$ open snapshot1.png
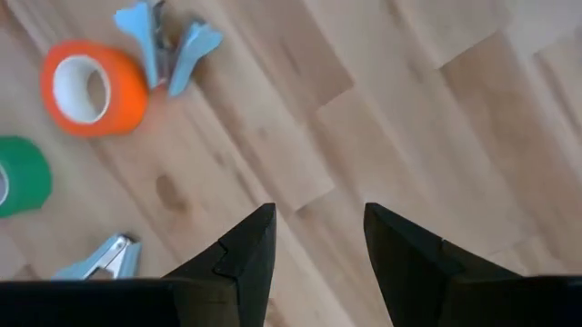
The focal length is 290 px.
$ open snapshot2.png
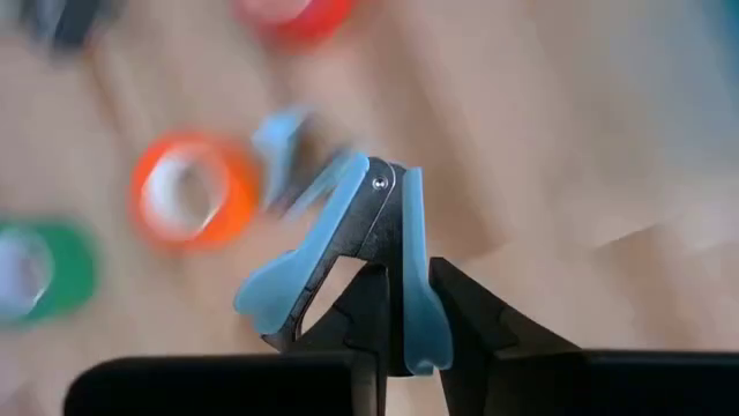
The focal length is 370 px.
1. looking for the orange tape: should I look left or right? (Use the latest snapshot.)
left
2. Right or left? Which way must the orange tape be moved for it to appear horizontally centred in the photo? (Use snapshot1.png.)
right
